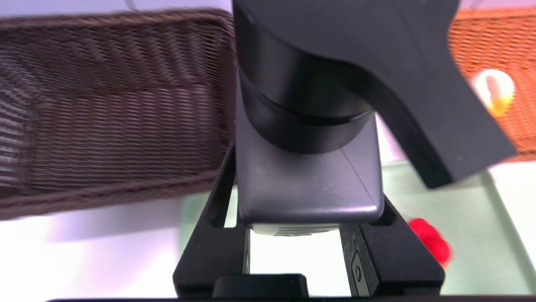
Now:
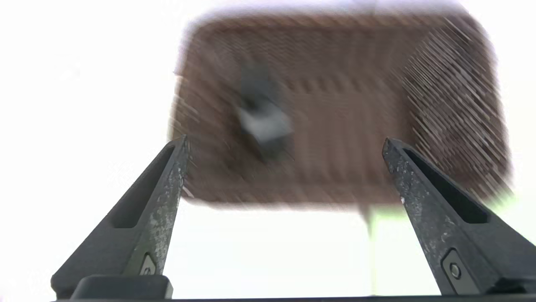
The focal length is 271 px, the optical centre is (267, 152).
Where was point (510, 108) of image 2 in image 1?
hidden
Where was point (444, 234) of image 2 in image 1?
on the gripper
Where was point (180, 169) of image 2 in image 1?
on the gripper
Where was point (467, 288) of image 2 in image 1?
on the gripper
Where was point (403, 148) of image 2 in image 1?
on the gripper
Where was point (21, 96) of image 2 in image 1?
out of view
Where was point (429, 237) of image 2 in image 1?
on the gripper
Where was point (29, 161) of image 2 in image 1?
out of view
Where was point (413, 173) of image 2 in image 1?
on the gripper
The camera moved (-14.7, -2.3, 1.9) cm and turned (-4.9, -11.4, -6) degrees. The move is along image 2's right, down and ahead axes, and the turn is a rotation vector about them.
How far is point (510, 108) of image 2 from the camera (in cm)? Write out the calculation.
In image 1: hidden, so can't triangulate
Depth by eye ≈ 33.3 cm
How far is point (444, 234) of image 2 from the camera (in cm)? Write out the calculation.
In image 1: it moves with the camera, so can't triangulate
Depth by eye ≈ 8.0 cm
